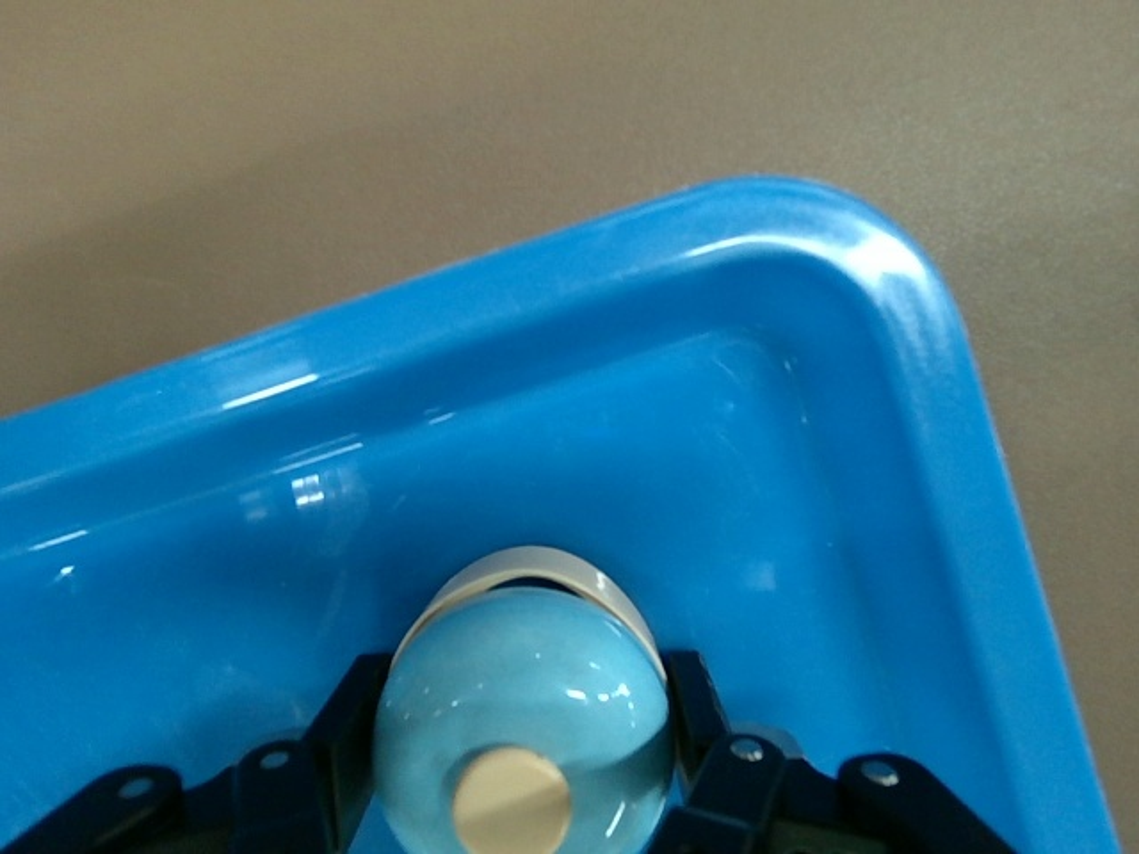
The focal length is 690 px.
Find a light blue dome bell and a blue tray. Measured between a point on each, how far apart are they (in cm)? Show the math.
Light blue dome bell: pixel (525, 712), depth ~ 12.1 cm
Blue tray: pixel (837, 303), depth ~ 12.4 cm
Gap in the image plane ~ 9.2 cm
Depth gap = 12.4 - 12.1 = 0.3 cm
Distance = sqrt(gap in the image plane**2 + depth gap**2) = sqrt(9.2**2 + 0.3**2) = 9.2 cm
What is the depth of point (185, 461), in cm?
13.9
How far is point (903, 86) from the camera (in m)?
0.148
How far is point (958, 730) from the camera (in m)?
0.131
